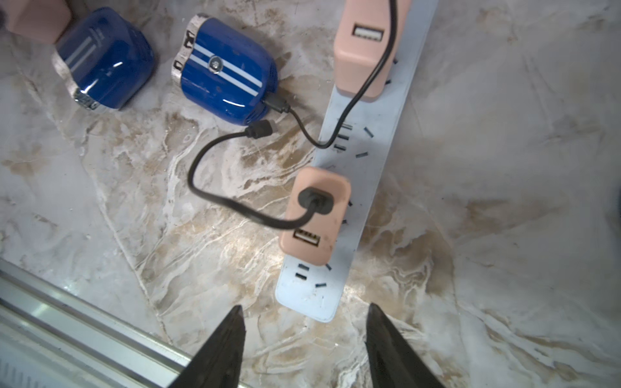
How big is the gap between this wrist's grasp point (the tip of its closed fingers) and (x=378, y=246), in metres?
0.09

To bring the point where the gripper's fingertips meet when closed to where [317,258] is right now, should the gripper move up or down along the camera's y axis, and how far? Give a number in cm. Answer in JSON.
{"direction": "up", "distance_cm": 2.3}

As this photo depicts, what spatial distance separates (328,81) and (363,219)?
0.10 m

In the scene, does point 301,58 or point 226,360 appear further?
point 301,58

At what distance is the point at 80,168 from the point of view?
211 mm

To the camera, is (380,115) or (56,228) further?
(56,228)

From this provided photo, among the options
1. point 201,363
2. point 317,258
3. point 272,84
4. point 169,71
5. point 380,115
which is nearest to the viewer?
point 201,363

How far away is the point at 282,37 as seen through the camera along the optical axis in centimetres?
16.8

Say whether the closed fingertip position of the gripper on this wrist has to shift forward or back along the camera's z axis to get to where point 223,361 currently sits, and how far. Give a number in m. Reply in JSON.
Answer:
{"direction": "back", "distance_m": 0.024}

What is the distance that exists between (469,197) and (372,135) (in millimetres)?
82

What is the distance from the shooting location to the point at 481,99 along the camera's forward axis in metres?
0.14

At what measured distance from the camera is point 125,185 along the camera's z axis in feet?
0.66

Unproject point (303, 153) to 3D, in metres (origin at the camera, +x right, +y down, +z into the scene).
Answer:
(-0.002, -0.028, 0.169)

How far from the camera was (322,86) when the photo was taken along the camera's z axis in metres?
0.16

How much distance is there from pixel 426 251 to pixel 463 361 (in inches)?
3.08

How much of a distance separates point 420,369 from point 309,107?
15.3 centimetres

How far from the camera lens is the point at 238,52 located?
0.14 meters

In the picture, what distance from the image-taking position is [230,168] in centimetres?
18.1

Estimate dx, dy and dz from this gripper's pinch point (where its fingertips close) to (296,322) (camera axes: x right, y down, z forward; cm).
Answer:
(-0.8, 4.8, 8.3)

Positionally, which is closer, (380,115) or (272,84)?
(380,115)

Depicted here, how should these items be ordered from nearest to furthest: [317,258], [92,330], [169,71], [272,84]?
1. [317,258]
2. [272,84]
3. [169,71]
4. [92,330]

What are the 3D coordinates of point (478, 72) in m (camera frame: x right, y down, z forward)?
(0.116, -0.074, 0.145)

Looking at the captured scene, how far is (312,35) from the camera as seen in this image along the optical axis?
16.3cm

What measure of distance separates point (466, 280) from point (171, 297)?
0.24 m

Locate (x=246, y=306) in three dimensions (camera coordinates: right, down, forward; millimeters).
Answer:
(-50, 91, 186)

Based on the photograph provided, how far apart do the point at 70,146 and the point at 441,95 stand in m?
0.33

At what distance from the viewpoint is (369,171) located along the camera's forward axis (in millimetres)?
135
